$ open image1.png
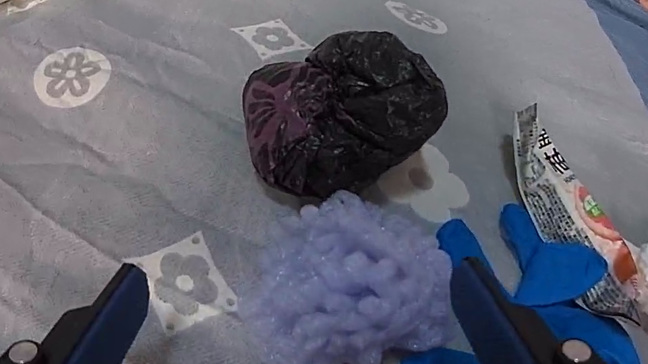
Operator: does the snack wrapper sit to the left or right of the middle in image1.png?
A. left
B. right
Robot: B.
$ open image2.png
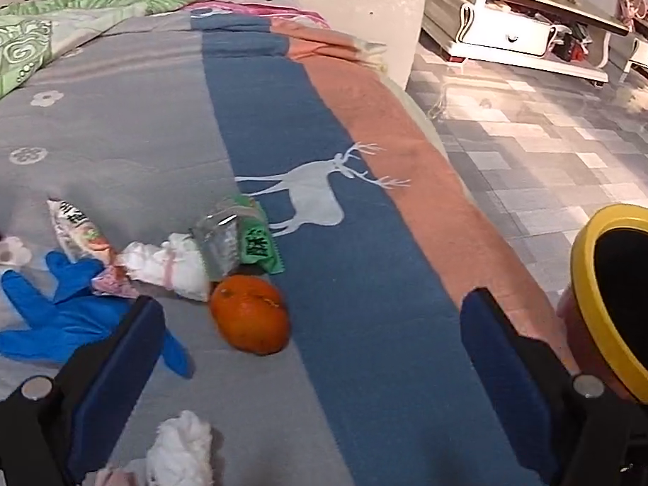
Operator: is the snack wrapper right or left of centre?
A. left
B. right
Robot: A.
